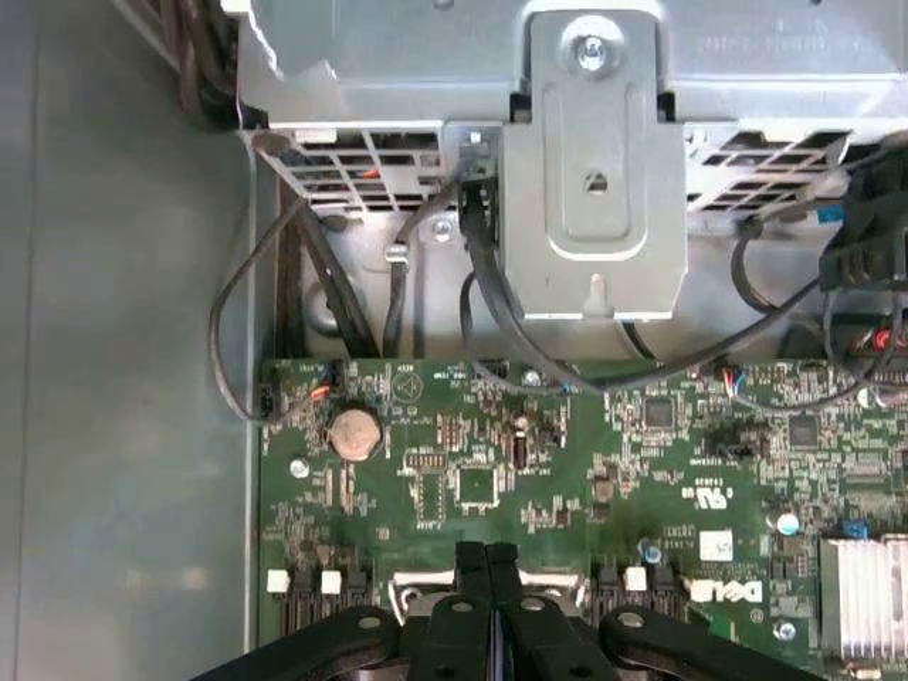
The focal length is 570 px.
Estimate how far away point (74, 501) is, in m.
0.124
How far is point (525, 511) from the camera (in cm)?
22.7
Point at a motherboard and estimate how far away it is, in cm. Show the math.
Pixel: (704, 510)
Edge pixels: (260, 493), (898, 531)
Span in the image = √((898 - 260)² + (531 - 493)²) = 639 px
Physical span ≈ 25.7 cm
Depth = focal length · physical span / span in the image = 570 · 25.7 / 639 = 22.9 cm
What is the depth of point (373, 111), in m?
0.154
